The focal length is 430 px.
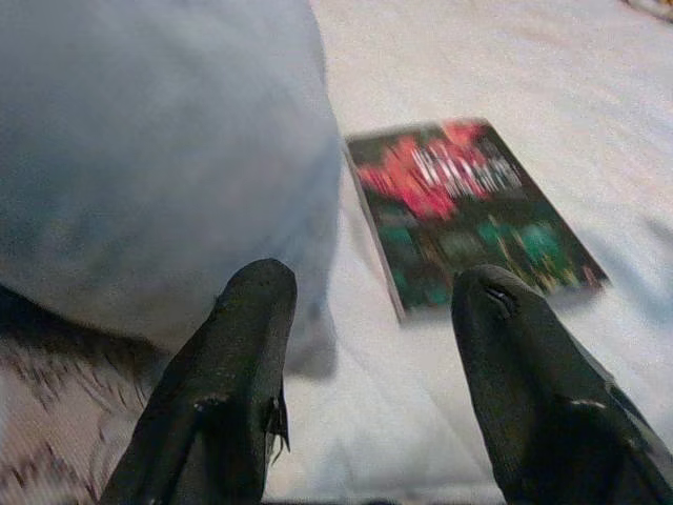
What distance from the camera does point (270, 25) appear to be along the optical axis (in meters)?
0.20

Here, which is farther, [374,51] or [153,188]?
[374,51]

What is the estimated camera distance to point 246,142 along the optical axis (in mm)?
165

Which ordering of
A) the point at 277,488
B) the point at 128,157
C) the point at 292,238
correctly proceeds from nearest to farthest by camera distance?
the point at 128,157 → the point at 292,238 → the point at 277,488

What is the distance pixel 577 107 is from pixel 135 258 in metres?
0.52

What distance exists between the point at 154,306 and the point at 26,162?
0.07 meters

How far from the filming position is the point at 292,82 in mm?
199

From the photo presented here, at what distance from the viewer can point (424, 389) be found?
25.8 centimetres

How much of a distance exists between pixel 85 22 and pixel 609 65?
671 millimetres

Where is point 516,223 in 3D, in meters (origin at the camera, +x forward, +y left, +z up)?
(0.337, -0.140, 0.025)

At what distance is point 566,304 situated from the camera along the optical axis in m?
0.30

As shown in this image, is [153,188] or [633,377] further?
[633,377]

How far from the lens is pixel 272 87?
0.605ft

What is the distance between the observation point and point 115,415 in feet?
0.56

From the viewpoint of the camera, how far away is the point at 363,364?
0.26 meters

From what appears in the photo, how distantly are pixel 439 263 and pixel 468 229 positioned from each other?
1.76 inches

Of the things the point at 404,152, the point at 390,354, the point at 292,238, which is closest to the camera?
the point at 292,238

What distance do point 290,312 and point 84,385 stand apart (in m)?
0.12

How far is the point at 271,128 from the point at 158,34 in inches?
2.06

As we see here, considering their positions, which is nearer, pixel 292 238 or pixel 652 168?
pixel 292 238

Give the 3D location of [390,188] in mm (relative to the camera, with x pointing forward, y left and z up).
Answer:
(357, -42, 55)

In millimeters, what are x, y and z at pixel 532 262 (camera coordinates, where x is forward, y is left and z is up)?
(311, -141, -6)

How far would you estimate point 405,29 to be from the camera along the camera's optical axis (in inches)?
24.77
